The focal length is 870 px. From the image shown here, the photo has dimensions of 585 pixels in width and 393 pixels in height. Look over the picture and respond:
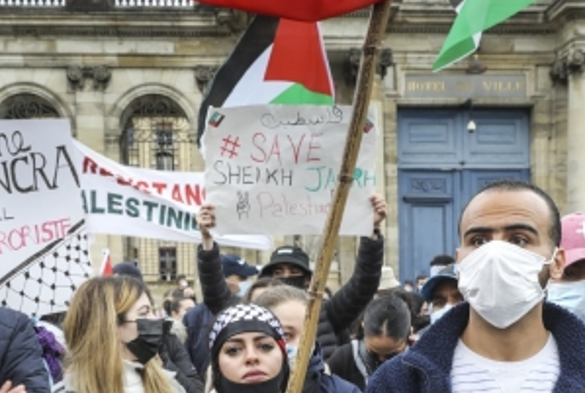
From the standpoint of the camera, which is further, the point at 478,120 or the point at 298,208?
the point at 478,120

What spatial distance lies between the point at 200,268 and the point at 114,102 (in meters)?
18.7

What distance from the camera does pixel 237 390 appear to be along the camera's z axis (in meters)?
2.89

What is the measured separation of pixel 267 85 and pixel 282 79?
113 millimetres

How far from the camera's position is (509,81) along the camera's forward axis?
854 inches

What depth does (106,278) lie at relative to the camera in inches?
163

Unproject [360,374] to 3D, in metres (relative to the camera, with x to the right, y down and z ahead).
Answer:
(0.40, 1.04, 5.01)

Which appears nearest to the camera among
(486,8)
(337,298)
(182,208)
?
(486,8)

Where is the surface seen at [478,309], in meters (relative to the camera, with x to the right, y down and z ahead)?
(0.50, 0.30, 2.28)

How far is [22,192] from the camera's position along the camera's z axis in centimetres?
567

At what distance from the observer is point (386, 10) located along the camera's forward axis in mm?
2459

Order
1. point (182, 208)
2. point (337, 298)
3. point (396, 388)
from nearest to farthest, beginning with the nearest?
point (396, 388)
point (337, 298)
point (182, 208)

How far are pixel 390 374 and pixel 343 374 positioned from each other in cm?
276

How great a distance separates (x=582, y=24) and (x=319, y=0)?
65.0 ft

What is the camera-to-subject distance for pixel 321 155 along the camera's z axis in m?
4.65

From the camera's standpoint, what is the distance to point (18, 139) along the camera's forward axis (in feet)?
18.7

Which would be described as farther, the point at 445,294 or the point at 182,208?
the point at 182,208

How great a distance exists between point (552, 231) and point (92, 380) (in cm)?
209

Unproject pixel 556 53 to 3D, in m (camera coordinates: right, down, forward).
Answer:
(6.65, -3.61, 21.66)

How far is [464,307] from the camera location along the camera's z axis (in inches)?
96.4

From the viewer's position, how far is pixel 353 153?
8.21 ft

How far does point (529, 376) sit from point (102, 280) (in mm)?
2353

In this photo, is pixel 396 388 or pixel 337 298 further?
pixel 337 298
